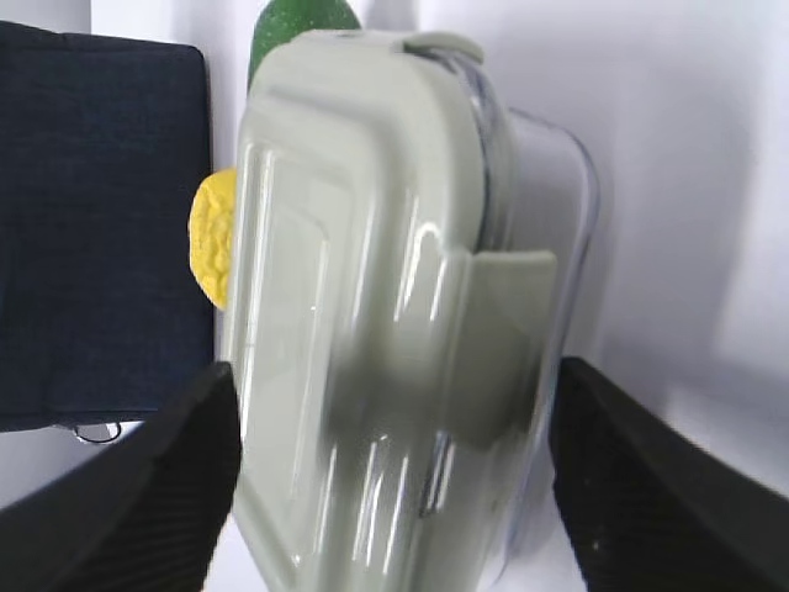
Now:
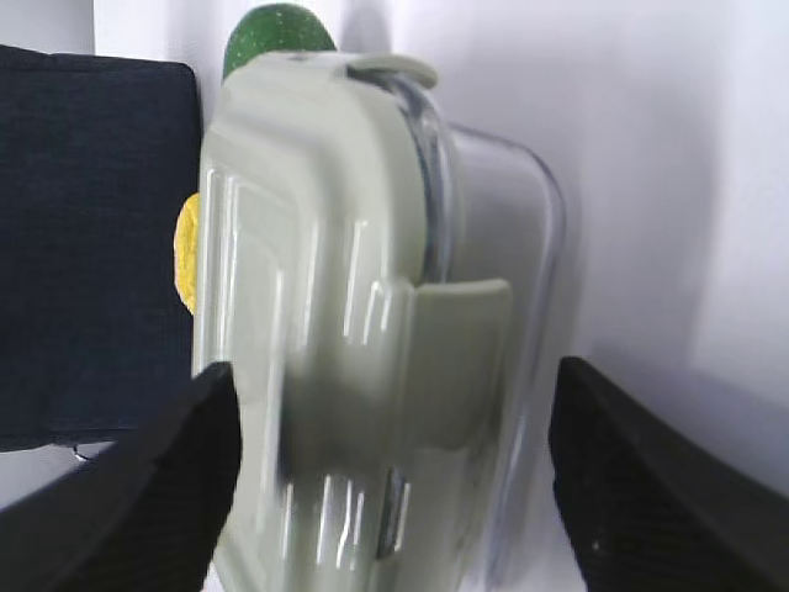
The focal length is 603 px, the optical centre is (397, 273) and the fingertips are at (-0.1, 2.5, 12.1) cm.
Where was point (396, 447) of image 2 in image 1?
[442, 413]
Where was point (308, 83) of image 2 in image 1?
[365, 57]
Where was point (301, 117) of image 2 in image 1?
[355, 92]
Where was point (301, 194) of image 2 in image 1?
[355, 166]
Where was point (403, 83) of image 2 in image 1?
[460, 59]
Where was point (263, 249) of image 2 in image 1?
[306, 223]
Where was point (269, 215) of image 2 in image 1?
[315, 189]
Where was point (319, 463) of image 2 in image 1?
[365, 428]
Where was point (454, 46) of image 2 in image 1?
[487, 30]
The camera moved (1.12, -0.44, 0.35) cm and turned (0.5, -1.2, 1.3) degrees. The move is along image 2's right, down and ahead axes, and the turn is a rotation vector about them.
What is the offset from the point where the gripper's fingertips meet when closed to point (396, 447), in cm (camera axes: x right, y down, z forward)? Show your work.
Match in image 1: (442, 413)
Lens distortion: small
Without the rotation = (442, 413) rotated by (-0.5, 1.2, -1.3) degrees = (458, 418)
Shift in x = 458 − 396 = 62 px
Pixels from centre = 458 − 397 = 61 px
Depth = (focal length × move right − pixels from centre × move ahead) ÷ shift = (603 × 1.12 − 61 × 0.35) ÷ 62 = (675.36 − 21.35) ÷ 62 = 654.01 ÷ 62 = 10.5 cm
Right of the camera = (x − centre x) × depth ÷ focal length = (396 − 397) × 10.5 ÷ 603 = 0.0 cm
Down from the camera = (y − centre y) × depth ÷ focal length = (447 − 273) × 10.5 ÷ 603 = 3.0 cm
Offset = (right, down, depth) − fingertips = (0.0, 3.0, 10.5) − (-0.1, 2.5, 12.1) = (0.1, 0.5, -1.6) cm
If I closed now, would that point be between the fingertips? yes
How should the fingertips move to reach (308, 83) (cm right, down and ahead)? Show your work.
Match in image 1: (365, 57)
Lens distortion: small
Without the rotation = (365, 57) rotated by (-0.5, 1.2, -1.3) degrees = (373, 64)
Shift in x = 373 − 308 = 65 px
Pixels from centre = 373 − 397 = -24 px
Depth = (focal length × move right − pixels from centre × move ahead) ÷ shift = (603 × 1.12 − (-24) × 0.35) ÷ 65 = (675.36 − (-8.4)) ÷ 65 = 683.76 ÷ 65 = 10.5 cm
Right of the camera = (x − centre x) × depth ÷ focal length = (308 − 397) × 10.5 ÷ 603 = -1.5 cm
Down from the camera = (y − centre y) × depth ÷ focal length = (83 − 273) × 10.5 ÷ 603 = -3.3 cm
Offset = (right, down, depth) − fingertips = (-1.5, -3.3, 10.5) − (-0.1, 2.5, 12.1) = (-1.4, -5.8, -1.6) cm
If I closed now, would that point be between the fingertips? no
